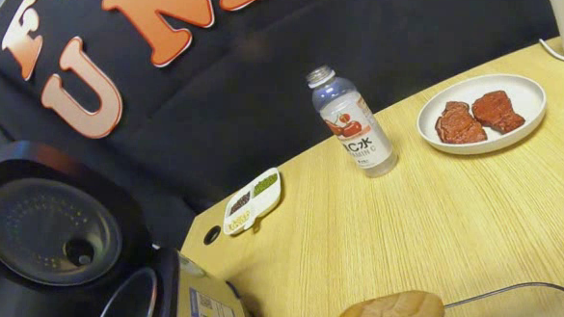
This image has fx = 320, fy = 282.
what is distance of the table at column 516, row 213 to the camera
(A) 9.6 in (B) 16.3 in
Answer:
A
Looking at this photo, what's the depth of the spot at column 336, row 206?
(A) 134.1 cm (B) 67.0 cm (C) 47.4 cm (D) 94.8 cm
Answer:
C
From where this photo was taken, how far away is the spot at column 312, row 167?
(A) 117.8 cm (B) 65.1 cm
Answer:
B
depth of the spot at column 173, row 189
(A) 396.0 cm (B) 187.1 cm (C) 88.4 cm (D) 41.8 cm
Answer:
C
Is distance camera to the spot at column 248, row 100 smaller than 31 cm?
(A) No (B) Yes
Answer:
A
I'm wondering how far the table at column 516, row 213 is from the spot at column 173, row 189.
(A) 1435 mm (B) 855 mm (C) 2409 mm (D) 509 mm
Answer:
B
